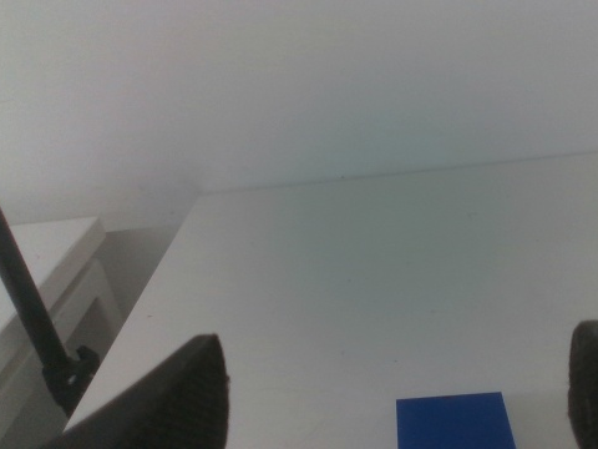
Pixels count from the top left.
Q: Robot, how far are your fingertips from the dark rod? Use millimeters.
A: Around 429 millimetres.
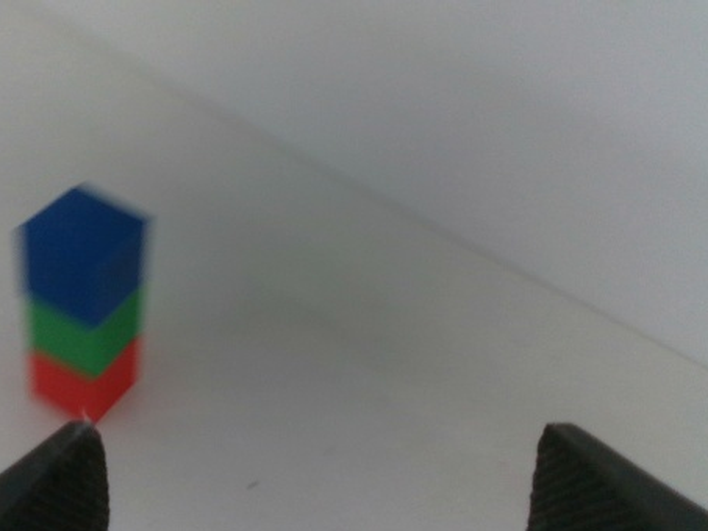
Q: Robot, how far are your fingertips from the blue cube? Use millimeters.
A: Around 289 millimetres.
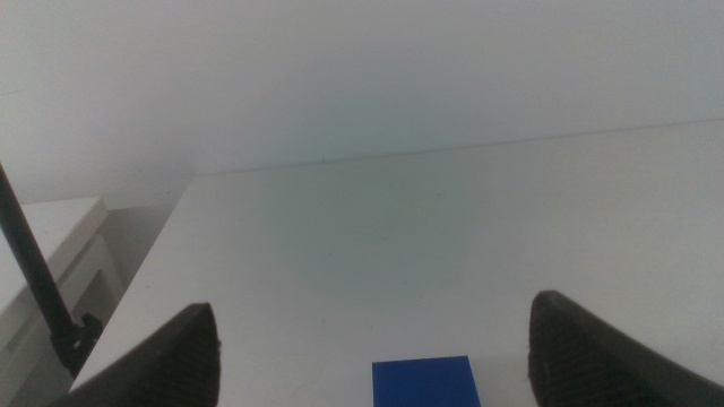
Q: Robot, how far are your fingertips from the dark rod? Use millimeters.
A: Around 428 millimetres.
